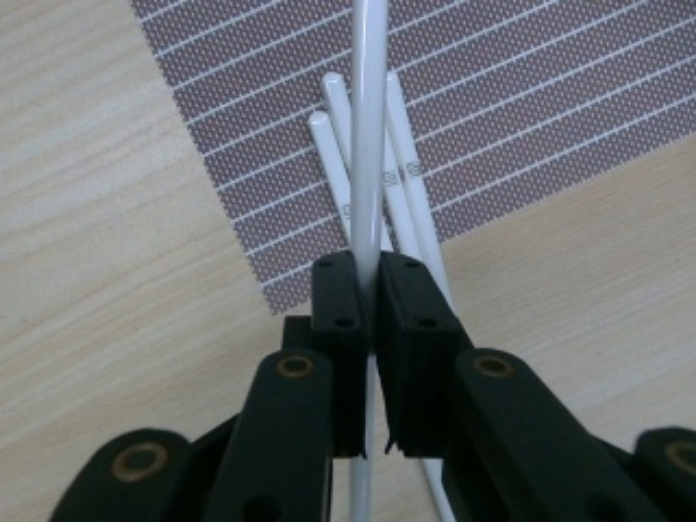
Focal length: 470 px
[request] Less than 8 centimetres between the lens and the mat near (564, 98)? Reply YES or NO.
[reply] NO
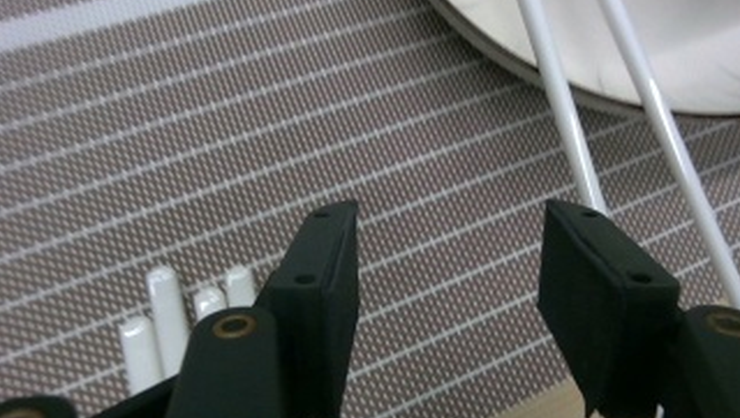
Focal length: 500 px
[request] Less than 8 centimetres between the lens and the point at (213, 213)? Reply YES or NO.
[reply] NO
